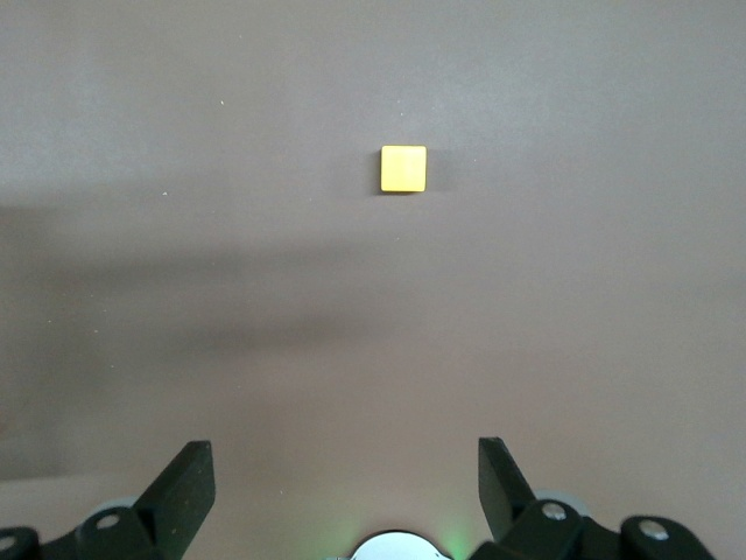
- required jaw opening for the block: 2.0 in
